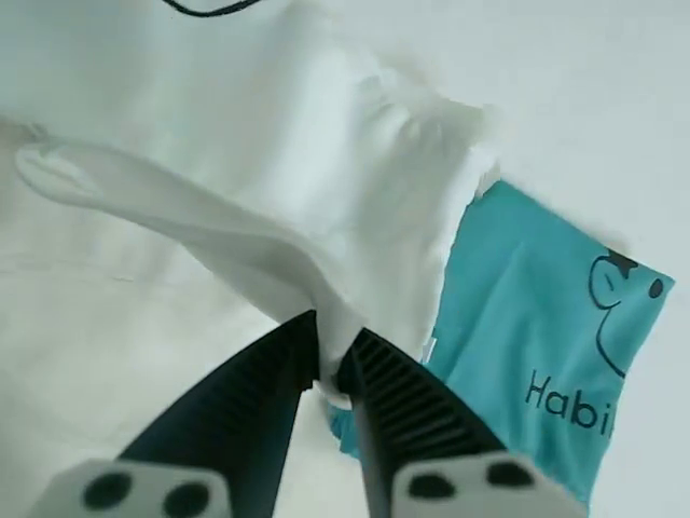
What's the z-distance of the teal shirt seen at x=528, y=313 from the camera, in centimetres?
24.2 cm
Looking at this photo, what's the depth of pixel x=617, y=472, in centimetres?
29.9 cm
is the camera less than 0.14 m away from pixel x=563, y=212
no
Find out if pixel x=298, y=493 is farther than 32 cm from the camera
no
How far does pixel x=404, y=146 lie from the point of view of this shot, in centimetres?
18.9 cm
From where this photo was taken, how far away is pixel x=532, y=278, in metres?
0.236 m
